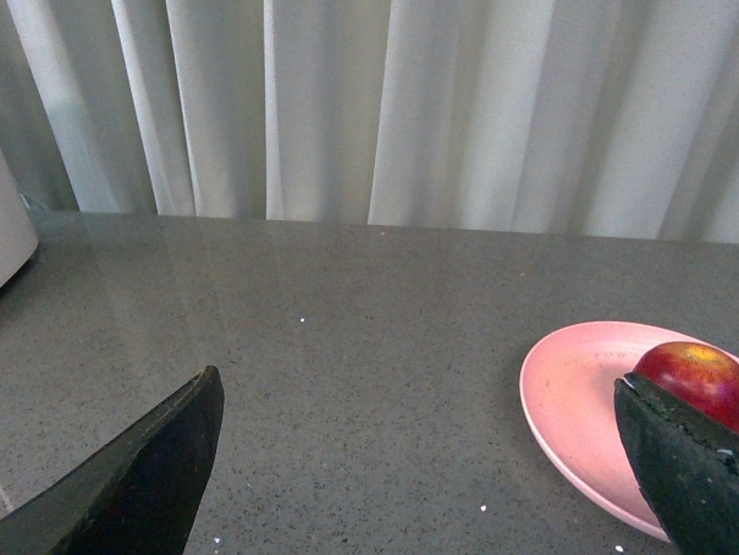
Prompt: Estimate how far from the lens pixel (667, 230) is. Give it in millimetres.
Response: 707 mm.

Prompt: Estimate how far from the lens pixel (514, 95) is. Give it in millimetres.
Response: 604 mm.

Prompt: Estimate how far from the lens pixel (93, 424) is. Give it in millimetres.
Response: 404 mm.

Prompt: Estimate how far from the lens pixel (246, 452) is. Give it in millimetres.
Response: 379 mm.

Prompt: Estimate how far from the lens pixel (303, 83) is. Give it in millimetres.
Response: 619 mm.

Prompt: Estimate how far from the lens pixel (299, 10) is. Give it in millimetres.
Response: 570 mm.

